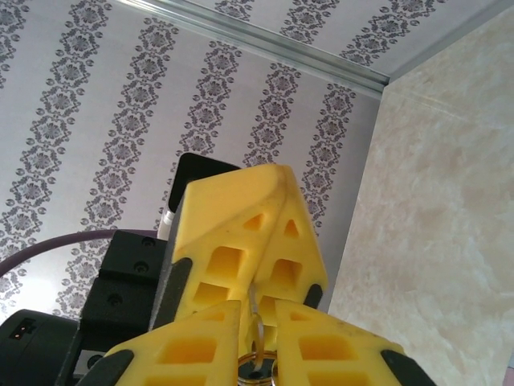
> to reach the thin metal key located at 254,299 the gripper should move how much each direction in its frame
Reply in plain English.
The gripper-frame move from the fingertips to the thin metal key located at 254,299 is 2 mm to the left, 3 mm up and 4 mm forward.
